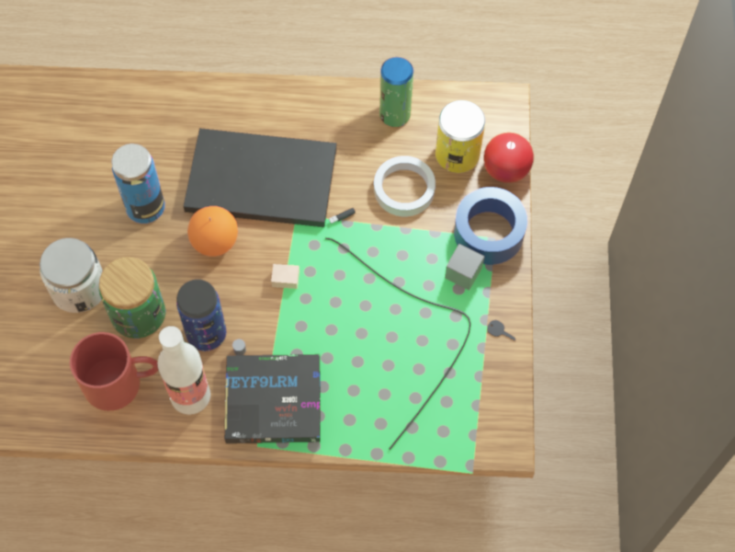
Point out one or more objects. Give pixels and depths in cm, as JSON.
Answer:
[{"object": "block", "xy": [285, 276], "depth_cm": 205.8}]

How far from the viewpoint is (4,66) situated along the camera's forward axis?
2.245 metres

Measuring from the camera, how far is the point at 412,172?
7.090 ft

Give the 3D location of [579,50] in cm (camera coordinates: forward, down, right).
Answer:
(298.9, -51.0, 47.8)

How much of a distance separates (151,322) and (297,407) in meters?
0.257

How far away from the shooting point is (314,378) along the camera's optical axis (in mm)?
1982

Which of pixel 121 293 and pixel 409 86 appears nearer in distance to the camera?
pixel 121 293

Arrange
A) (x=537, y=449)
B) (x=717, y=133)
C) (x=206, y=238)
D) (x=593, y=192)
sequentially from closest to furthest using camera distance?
(x=717, y=133)
(x=206, y=238)
(x=537, y=449)
(x=593, y=192)

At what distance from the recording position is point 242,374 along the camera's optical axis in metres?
1.984

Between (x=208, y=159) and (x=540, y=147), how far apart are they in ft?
3.201

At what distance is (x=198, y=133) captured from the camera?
2.166 m

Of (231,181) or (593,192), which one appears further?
(593,192)

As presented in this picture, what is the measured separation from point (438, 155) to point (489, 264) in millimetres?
201

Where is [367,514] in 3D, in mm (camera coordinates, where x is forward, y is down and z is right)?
(2533, 457, -1)

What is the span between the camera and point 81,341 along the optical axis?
1.925m

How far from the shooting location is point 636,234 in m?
2.467

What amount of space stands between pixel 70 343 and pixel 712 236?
0.972 metres

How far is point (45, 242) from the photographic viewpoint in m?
2.104
